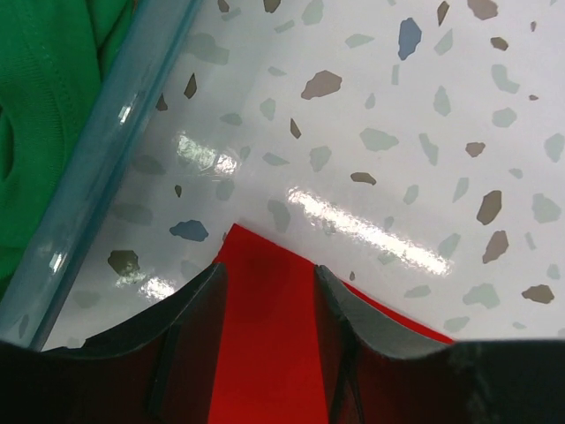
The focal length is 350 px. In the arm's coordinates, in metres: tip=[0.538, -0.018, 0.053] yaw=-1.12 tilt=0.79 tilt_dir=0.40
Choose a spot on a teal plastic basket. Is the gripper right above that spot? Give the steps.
Teal plastic basket: at (101, 169)
Where the gripper would land: (268, 257)
Offset right in the image: about -0.047 m
Offset up in the image: about 0.040 m
Image right, in the arm's axes = (cos(yaw), sin(yaw)) = (cos(-1.12), sin(-1.12)) = (0.436, -0.900)
Image up, in the arm's axes = (-sin(yaw), cos(yaw)) = (0.900, 0.436)
Move = offset right * image right + offset up * image up = -0.047 * (0.436, -0.900) + 0.040 * (0.900, 0.436) = (0.016, 0.060) m
Goal = tip + move = (0.538, -0.018) + (0.016, 0.060) = (0.554, 0.042) m
Distance to move = sqrt(0.016^2 + 0.060^2) = 0.062 m
Lined up (within 0.02 m)? 0.062 >= 0.02, so no
